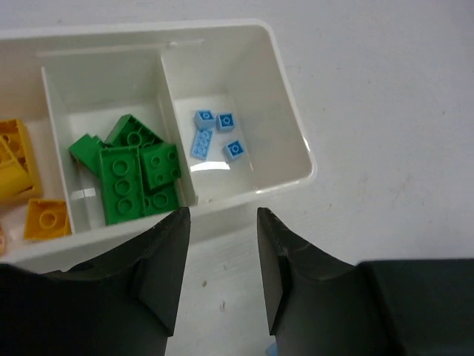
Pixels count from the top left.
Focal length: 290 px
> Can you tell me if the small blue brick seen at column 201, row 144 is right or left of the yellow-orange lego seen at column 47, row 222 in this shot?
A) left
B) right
B) right
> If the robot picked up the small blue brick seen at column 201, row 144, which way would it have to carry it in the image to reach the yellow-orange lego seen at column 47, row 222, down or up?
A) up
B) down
B) down
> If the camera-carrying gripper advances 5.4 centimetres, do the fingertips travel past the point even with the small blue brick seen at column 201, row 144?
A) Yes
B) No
B) No
